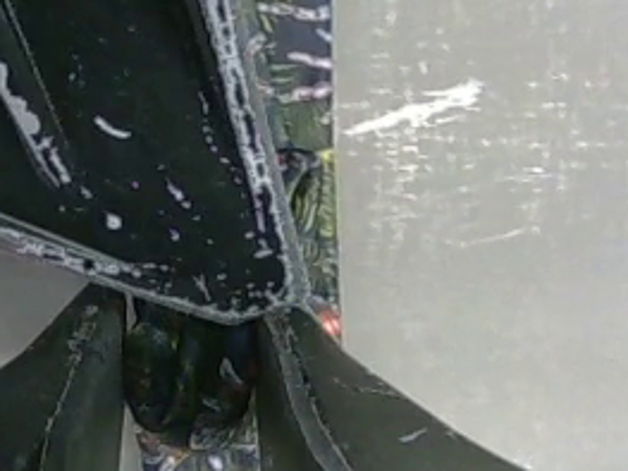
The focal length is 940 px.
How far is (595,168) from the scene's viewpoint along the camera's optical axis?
0.195 m

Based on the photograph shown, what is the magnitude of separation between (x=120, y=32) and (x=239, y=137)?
1.8cm

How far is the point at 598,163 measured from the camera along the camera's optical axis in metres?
0.195

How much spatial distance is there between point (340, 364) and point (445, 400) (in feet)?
0.316

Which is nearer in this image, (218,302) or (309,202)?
(218,302)

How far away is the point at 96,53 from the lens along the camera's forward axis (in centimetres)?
9.1

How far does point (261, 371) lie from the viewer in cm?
13.2

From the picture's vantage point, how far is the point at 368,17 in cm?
18.7

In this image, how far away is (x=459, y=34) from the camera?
0.189 metres

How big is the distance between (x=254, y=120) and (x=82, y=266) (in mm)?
27

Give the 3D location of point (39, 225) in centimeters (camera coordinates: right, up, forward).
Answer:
(-3.1, 0.1, 10.2)

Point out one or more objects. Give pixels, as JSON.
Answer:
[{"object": "tie", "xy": [189, 369]}]

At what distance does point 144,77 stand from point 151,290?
0.028 meters

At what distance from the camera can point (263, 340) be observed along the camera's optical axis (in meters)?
0.126

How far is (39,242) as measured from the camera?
10.2 centimetres

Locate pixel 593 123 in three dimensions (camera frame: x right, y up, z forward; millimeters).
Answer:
(55, 23, 194)

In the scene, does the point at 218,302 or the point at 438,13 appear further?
the point at 438,13

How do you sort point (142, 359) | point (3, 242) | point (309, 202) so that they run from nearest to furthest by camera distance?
1. point (3, 242)
2. point (142, 359)
3. point (309, 202)
